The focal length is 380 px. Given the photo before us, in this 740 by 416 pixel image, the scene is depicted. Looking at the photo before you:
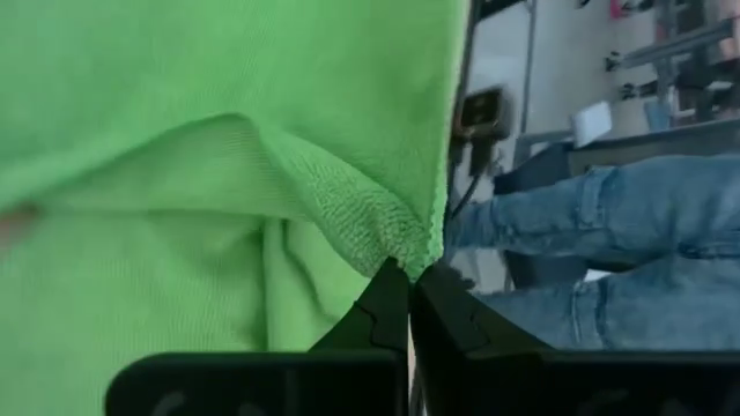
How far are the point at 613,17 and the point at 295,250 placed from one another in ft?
15.312

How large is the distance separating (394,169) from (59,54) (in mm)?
149

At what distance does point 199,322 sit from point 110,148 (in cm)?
8.4

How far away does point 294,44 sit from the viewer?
0.602ft

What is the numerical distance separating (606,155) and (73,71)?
1422 mm

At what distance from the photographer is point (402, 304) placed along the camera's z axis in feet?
0.246

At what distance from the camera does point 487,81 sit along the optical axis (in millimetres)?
2099

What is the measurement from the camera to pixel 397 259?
0.104 metres

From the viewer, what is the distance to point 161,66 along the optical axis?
17.0 centimetres

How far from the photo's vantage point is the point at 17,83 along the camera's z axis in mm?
148

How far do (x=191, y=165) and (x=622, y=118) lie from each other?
430.3cm

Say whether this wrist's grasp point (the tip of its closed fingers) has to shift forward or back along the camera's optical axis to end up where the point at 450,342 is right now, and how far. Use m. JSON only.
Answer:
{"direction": "back", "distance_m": 0.045}

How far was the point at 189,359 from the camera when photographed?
0.035 metres

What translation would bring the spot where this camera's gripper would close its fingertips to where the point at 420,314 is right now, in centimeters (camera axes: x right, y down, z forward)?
(0.1, 0.4, -2.5)

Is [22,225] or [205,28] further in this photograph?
[205,28]

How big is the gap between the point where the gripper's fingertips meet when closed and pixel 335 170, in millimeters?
52

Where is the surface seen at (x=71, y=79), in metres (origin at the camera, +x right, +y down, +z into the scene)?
(-0.127, -0.056, 0.155)

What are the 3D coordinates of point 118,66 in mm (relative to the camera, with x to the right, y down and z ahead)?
(-112, -64, 164)

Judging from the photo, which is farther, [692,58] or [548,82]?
[692,58]

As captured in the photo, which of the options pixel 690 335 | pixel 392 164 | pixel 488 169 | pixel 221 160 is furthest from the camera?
pixel 690 335

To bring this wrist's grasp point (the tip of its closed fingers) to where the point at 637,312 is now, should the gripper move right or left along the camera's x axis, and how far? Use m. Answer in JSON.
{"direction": "right", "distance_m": 0.442}

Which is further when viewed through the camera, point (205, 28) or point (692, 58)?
point (692, 58)

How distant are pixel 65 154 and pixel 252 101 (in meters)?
0.078

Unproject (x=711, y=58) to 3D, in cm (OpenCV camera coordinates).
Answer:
(290.8, -131.5, 318.5)

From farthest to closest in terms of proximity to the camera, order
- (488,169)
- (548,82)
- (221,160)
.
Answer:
(548,82) > (488,169) > (221,160)

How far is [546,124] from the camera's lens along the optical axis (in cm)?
254.0

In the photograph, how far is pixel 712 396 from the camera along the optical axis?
1.44 inches
